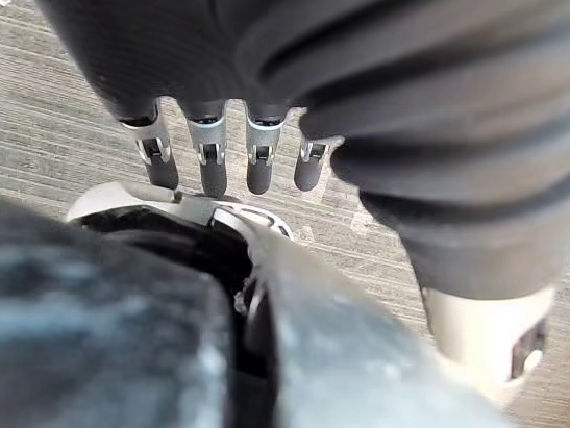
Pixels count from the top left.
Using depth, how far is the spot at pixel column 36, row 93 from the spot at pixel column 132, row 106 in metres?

Straight line: 0.679 m.

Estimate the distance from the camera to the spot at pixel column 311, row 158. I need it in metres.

Estimated at 0.182 m.

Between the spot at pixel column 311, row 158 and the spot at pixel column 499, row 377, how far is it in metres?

Around 0.129 m.

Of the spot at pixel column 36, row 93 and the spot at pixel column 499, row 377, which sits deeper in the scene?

The more distant is the spot at pixel column 36, row 93.

